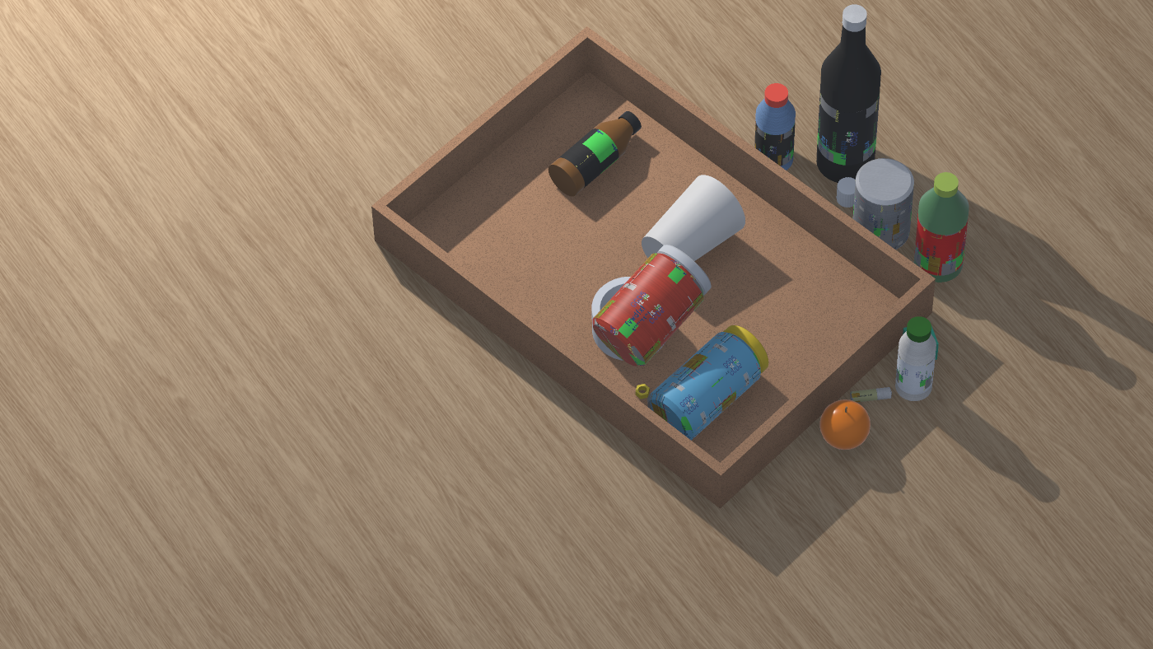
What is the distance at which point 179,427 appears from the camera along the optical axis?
5.133m

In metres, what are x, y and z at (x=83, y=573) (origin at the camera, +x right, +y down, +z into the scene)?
(-0.601, 0.304, 5.012)

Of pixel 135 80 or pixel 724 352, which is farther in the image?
pixel 135 80

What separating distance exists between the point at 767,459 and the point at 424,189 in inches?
23.14

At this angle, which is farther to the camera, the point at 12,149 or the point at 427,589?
the point at 12,149

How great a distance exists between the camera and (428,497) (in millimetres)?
5068

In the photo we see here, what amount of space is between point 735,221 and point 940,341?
30.1 centimetres

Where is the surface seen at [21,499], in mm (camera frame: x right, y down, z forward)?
(-686, 216, 5075)

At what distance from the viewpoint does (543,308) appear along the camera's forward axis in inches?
205.70

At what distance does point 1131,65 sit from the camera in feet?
17.846

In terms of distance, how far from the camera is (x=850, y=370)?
511.4 centimetres

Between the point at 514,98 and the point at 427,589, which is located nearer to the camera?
the point at 427,589

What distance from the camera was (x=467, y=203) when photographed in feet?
17.459

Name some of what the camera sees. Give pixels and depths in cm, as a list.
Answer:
- bottle (916, 361): 506.7 cm
- jar (651, 305): 506.1 cm

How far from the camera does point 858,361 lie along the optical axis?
511.8 cm

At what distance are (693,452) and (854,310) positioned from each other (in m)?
0.342

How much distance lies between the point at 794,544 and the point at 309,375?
655 millimetres

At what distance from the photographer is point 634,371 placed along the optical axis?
16.954 ft
